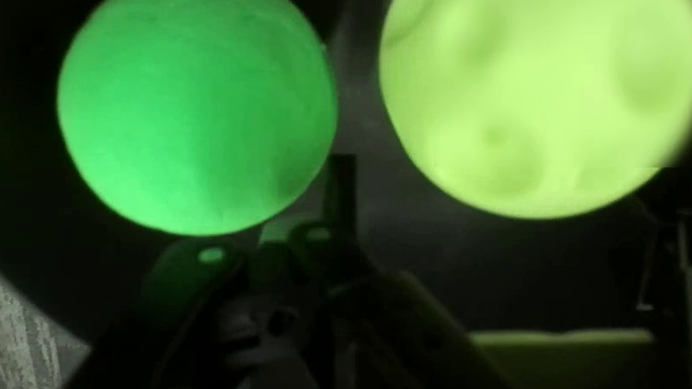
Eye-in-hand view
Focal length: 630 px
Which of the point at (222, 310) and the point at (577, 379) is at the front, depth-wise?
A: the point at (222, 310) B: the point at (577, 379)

B

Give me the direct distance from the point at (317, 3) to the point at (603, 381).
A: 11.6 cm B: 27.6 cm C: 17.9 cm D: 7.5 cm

A

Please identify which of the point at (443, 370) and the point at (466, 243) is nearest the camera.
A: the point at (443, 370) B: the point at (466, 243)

A

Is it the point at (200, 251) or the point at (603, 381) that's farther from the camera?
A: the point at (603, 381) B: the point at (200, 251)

B

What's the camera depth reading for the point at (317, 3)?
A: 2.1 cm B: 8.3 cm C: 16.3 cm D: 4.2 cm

C

